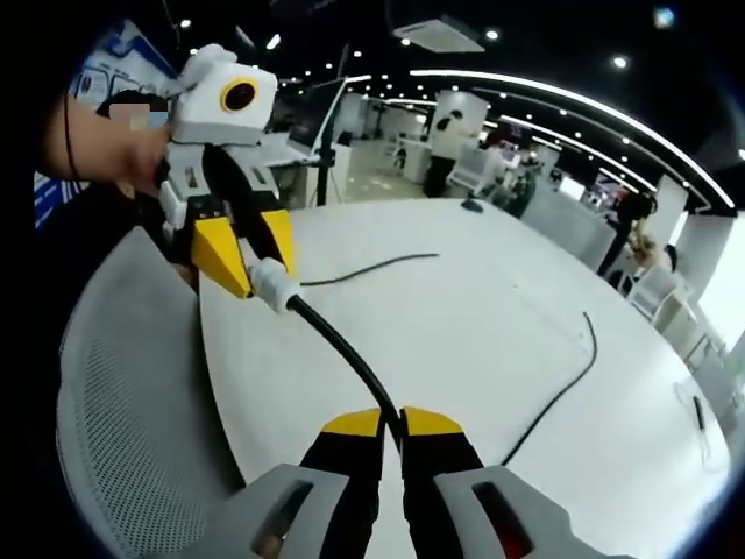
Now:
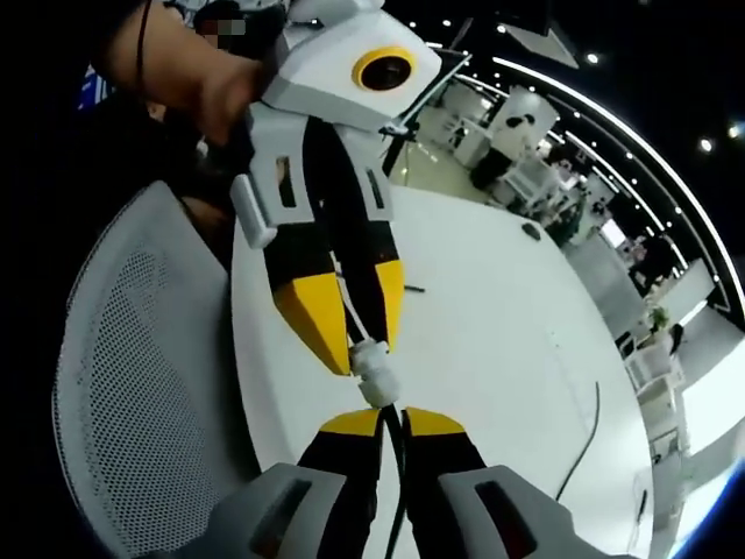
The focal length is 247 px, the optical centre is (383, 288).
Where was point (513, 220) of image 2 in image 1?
[452, 202]
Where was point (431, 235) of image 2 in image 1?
[362, 232]
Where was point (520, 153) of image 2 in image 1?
[460, 150]
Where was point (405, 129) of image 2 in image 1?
[317, 157]
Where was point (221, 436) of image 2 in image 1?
[194, 404]
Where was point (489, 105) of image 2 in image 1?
[424, 119]
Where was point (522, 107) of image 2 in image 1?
[450, 109]
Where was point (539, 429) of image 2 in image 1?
[519, 359]
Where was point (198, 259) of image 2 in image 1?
[172, 281]
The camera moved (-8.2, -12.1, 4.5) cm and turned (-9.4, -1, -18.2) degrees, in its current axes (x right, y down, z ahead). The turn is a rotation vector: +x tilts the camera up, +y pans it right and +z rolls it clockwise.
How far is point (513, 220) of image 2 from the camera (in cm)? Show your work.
In image 1: (452, 202)
Lens distortion: too large to triangulate
Estimated depth ≈ 83.3 cm
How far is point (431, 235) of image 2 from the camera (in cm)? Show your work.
In image 1: (362, 232)
Lens distortion: small
Corrected for the turn = (362, 232) rotated by (9.4, 1, 18.2) degrees = (391, 185)
Parallax in y = 185 - 235 = -50 px
Pixels from centre = 185 - 288 = -103 px
Depth = (focal length · move down - pixels from centre · move ahead) / parallax = (247 · (-12.1) - (-103) · 4.5) / (-50) = (-2988.7 - (-463.5)) / (-50) = -2525.2 / (-50) = 50.5 cm
